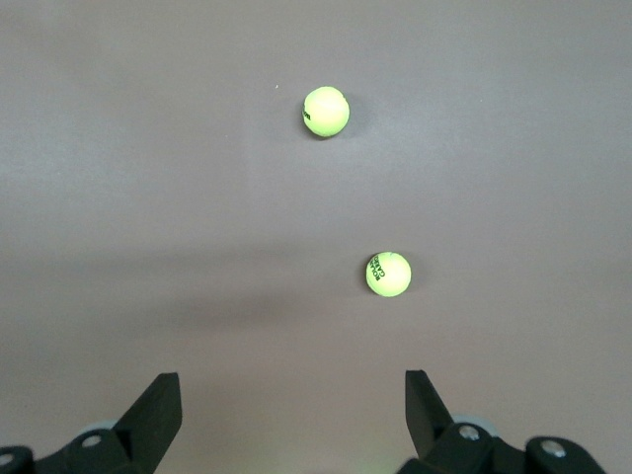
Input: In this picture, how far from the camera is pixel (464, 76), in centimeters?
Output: About 57.9 centimeters.
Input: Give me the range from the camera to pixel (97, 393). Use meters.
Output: About 0.649 meters.
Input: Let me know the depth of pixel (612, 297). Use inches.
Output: About 24.7 inches.
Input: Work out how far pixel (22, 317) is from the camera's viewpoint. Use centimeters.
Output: About 62.9 centimeters.
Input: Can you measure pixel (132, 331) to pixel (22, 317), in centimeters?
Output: About 18.4 centimeters.
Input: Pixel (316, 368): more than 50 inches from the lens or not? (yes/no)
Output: No.
